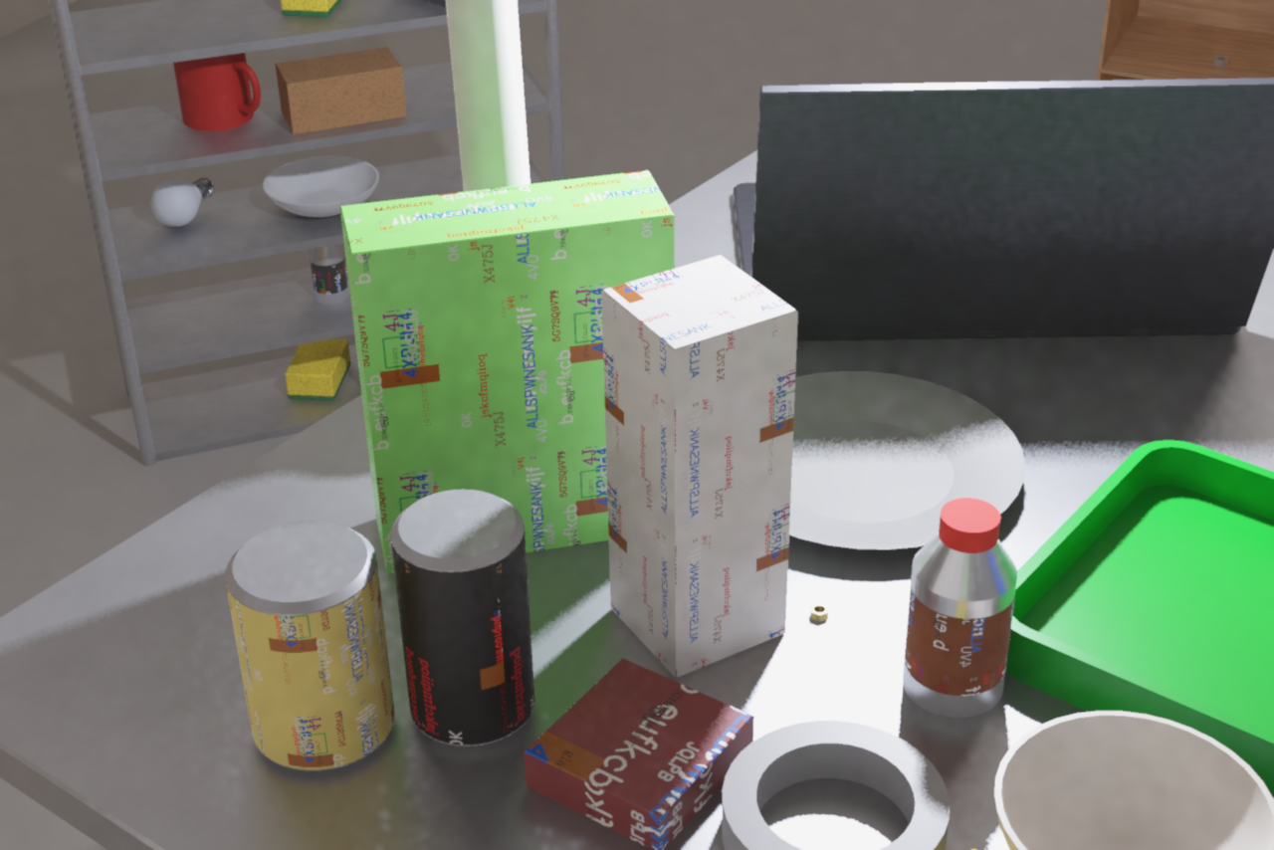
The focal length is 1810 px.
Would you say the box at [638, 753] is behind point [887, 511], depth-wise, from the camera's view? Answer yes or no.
no
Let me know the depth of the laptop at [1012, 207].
46.5 inches
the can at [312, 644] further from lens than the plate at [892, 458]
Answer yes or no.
no
